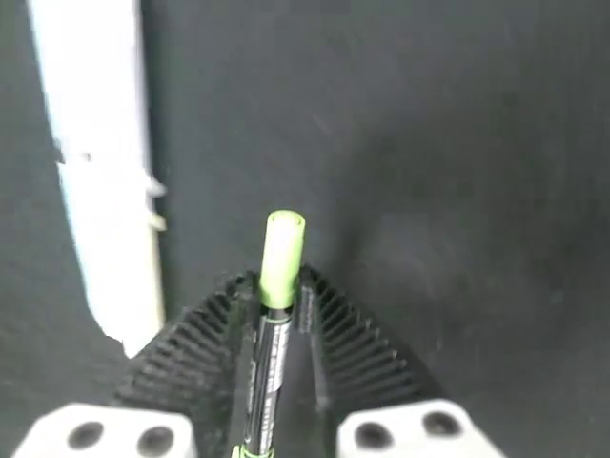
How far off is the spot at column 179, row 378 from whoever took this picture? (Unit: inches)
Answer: 3.5
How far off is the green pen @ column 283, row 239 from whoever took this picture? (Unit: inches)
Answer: 4.6
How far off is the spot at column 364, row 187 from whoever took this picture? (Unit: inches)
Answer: 5.8
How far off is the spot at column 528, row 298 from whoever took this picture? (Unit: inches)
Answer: 6.5
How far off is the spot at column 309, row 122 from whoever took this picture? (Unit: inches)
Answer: 5.4
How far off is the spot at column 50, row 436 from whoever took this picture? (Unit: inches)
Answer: 2.9
